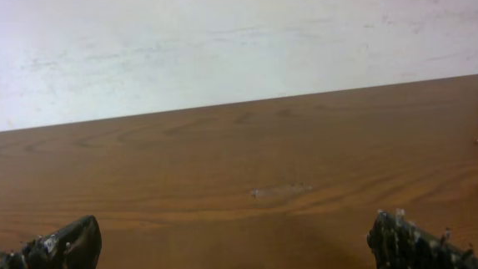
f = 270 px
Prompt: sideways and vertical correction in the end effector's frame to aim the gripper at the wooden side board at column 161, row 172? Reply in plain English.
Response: Move the gripper 108 mm left and 142 mm down.

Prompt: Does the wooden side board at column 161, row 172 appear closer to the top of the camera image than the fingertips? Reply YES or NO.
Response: YES.

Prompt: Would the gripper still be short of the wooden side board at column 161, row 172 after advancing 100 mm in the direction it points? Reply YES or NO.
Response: YES

